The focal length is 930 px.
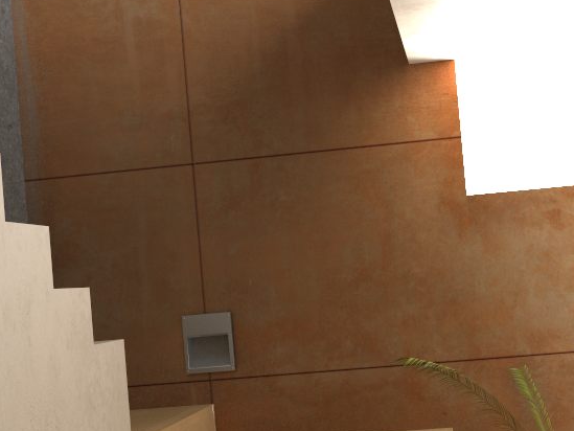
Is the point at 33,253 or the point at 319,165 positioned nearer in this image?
the point at 33,253

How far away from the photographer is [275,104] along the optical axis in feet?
13.7

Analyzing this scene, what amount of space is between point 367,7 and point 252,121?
0.72 meters

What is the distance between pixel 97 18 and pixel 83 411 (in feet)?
7.06

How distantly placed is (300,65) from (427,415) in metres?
1.64

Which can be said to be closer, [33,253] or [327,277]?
[33,253]

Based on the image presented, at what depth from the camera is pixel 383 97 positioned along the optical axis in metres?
4.09

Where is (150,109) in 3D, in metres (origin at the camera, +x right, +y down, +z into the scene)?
(-0.61, -0.48, 4.30)

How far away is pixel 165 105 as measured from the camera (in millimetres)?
4286

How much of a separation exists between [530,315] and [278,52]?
1608 mm

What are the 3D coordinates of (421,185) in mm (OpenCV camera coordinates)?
(590, -131, 4033)

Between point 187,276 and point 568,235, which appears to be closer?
point 568,235

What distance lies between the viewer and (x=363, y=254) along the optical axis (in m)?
4.06

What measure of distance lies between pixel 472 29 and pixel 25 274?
194cm

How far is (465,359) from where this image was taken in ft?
13.0

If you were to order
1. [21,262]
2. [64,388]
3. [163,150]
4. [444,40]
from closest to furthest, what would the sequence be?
[21,262]
[64,388]
[444,40]
[163,150]

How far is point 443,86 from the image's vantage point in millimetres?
4040

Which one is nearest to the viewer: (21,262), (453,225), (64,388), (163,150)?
(21,262)

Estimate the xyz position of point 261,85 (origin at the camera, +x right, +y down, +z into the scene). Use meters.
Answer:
(-0.11, -0.58, 4.20)

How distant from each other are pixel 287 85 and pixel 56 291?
176cm

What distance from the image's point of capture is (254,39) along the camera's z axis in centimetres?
422

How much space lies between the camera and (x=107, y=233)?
4.30 metres

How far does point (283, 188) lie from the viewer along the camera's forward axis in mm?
4154
